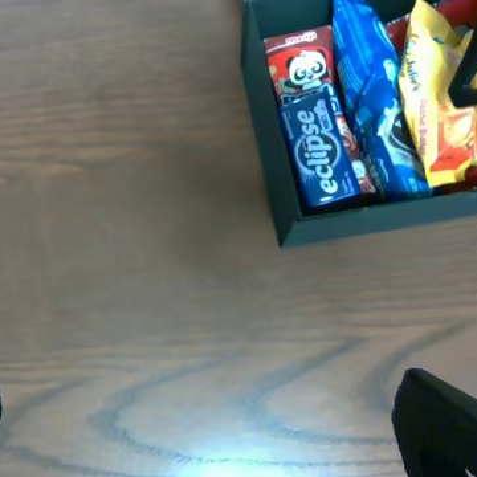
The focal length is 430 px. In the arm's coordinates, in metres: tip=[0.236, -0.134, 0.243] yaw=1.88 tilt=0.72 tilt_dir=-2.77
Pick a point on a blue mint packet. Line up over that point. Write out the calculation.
Blue mint packet: at (365, 52)
Spot straight below the gripper: (208, 365)
Gap right in the image ≈ 0.119 m
Gap up in the image ≈ 0.227 m
Image right, in the arm's axes = (cos(yaw), sin(yaw)) = (cos(1.88), sin(1.88)) = (-0.304, 0.953)
Image up, in the arm's axes = (-sin(yaw), cos(yaw)) = (-0.953, -0.304)
Move = gap right × image right + gap up × image up = 0.119 × (-0.304, 0.953) + 0.227 × (-0.953, -0.304) = (-0.253, 0.044) m
Target = tip + move = (0.236, -0.134) + (-0.253, 0.044) = (-0.017, -0.090) m
Length of the move = √((-0.253)² + 0.044²) = 0.257 m
Lined up to begin with (within 0.02 m)? 0.257 ≥ 0.02, so no
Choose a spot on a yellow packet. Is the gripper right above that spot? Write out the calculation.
Yellow packet: at (441, 123)
Spot straight below the gripper: (208, 365)
Gap right in the image ≈ 0.158 m
Gap up in the image ≈ 0.159 m
Image right, in the arm's axes = (cos(yaw), sin(yaw)) = (cos(1.88), sin(1.88)) = (-0.304, 0.953)
Image up, in the arm's axes = (-sin(yaw), cos(yaw)) = (-0.953, -0.304)
Move = gap right × image right + gap up × image up = 0.158 × (-0.304, 0.953) + 0.159 × (-0.953, -0.304) = (-0.200, 0.102) m
Target = tip + move = (0.236, -0.134) + (-0.200, 0.102) = (0.036, -0.032) m
Length of the move = √((-0.200)² + 0.102²) = 0.225 m
Lined up (within 0.02 m)? 0.225 ≥ 0.02, so no
